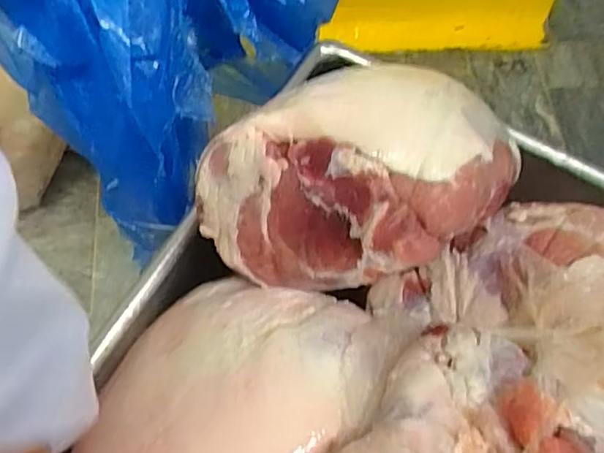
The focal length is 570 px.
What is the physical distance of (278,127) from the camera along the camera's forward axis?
49.6cm

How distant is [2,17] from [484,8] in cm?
133.1

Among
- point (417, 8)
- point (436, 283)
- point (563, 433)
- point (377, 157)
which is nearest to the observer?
point (563, 433)

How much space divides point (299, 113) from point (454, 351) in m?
0.237

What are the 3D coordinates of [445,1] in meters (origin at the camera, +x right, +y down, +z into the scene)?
(0.400, -0.628, 1.588)

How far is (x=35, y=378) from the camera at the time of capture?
0.556 ft

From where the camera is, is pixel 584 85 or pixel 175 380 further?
pixel 584 85

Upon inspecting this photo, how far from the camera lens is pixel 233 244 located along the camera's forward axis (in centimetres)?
53.0

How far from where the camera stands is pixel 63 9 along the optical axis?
0.618 meters

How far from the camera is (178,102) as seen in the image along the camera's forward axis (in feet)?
2.328

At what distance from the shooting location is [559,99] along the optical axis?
5.445 ft

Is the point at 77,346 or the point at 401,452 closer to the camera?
the point at 77,346

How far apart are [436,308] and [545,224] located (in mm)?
136

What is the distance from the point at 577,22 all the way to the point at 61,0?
1568mm

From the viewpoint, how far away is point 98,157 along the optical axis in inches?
32.72

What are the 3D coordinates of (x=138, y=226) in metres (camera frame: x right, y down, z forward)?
(-0.272, -0.001, 0.952)

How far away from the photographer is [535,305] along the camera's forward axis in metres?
0.539

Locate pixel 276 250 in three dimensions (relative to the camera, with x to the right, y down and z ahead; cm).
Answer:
(-2.3, 2.2, 51.5)

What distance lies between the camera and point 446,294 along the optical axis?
582 millimetres

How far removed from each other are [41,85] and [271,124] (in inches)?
15.17

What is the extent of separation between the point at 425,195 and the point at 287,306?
0.173 metres

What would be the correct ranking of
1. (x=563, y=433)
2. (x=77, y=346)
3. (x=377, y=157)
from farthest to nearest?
(x=377, y=157), (x=563, y=433), (x=77, y=346)

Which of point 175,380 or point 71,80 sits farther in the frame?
point 71,80
